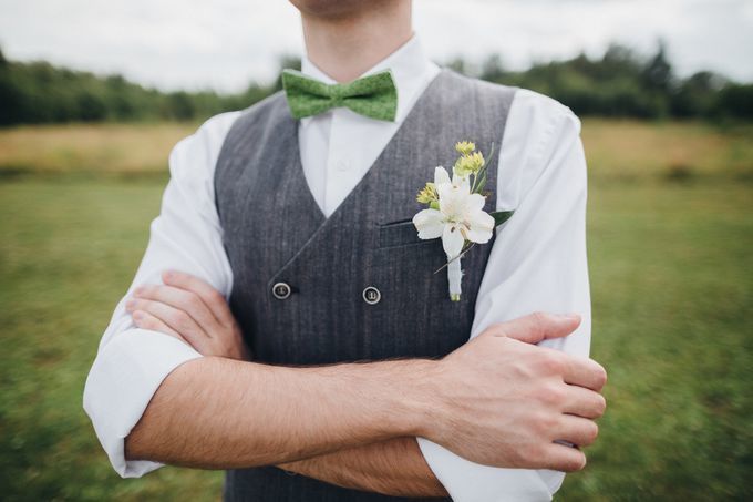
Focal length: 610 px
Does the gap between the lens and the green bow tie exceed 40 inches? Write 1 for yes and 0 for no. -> 0
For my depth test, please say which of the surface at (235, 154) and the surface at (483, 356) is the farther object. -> The surface at (235, 154)
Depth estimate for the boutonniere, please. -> 21.0 inches
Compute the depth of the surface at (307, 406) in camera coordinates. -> 21.1 inches
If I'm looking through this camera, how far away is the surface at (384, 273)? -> 23.1 inches
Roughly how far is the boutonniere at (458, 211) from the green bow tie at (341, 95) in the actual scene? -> 8.0 inches
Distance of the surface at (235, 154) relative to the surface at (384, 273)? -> 8.9 inches
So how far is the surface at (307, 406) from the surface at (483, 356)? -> 6.3 inches
